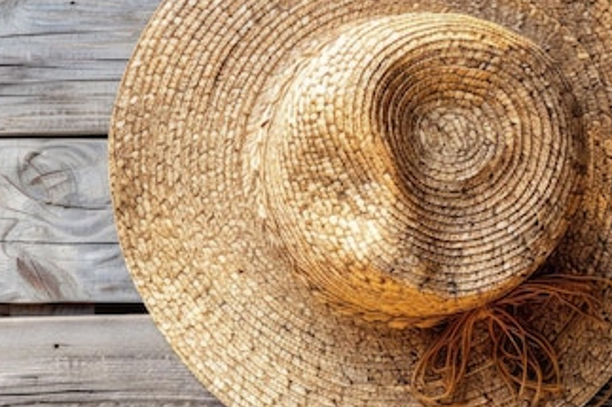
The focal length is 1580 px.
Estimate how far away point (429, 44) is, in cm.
88.9
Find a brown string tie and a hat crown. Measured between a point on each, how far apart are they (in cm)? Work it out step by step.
Brown string tie: at (506, 339), depth ≈ 96.6 cm
Hat crown: at (419, 163), depth ≈ 89.0 cm
Offset in the image plane ≈ 12.8 cm
Depth offset = 96.6 - 89.0 = 7.6 cm
Distance = √(offset in the image plane² + depth offset²) = √(12.8² + 7.6²) = 14.9 cm
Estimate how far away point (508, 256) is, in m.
0.898
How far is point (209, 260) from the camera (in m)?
0.979
